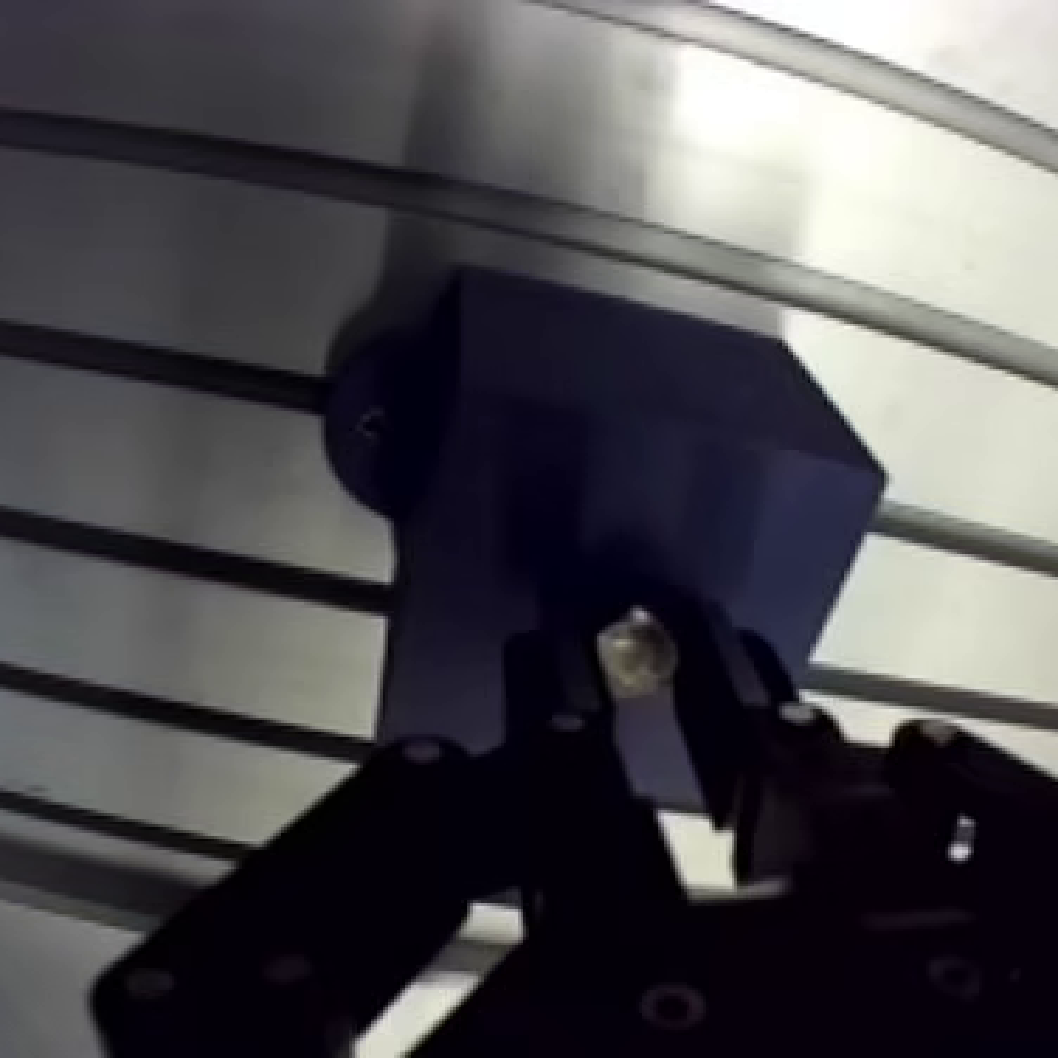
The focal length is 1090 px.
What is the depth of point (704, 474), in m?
0.172
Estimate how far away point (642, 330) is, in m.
0.211
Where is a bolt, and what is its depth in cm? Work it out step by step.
Position in the image: (631, 654)
Edge pixels: (630, 609), (643, 695)
Size in pixels = sqrt((643 - 630)^2 + (695 - 609)^2) = 87 px
Actual size ≈ 1.5 cm
Depth = focal length * actual size / size in pixels = 1090 * 1.5 / 87 = 18.8 cm
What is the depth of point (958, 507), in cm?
25.1
